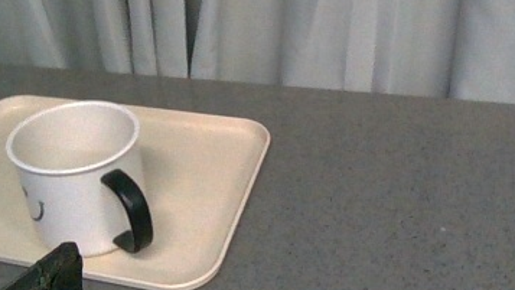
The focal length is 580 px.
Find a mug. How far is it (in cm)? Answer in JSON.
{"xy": [72, 175], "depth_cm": 38.0}
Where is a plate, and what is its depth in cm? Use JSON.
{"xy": [202, 172], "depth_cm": 52.3}
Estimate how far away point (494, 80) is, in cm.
59.9
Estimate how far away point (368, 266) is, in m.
0.423
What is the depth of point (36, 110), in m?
0.629
